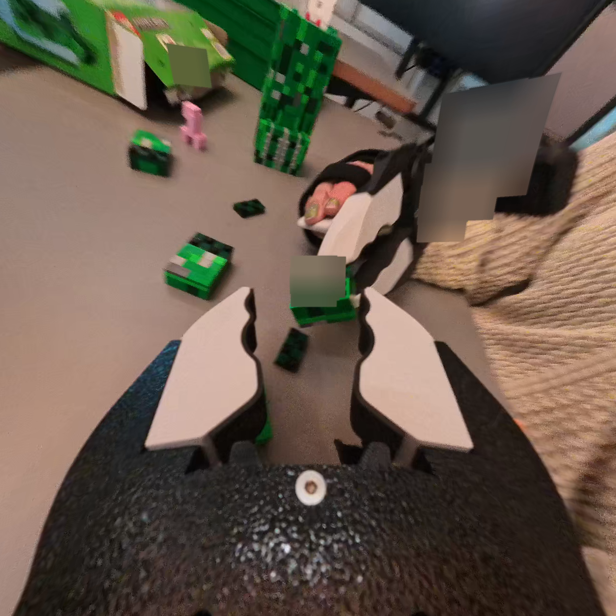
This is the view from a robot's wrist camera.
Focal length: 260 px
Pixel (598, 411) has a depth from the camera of 20.2cm.
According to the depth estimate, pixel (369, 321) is 10.1cm from the camera.
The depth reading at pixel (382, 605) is 3.7cm.
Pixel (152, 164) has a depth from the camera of 25.0cm.
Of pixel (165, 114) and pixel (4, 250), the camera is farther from pixel (165, 114).
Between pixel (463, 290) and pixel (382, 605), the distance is 37.7cm.
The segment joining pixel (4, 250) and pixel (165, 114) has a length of 27.5cm.
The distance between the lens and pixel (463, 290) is 35.0cm.
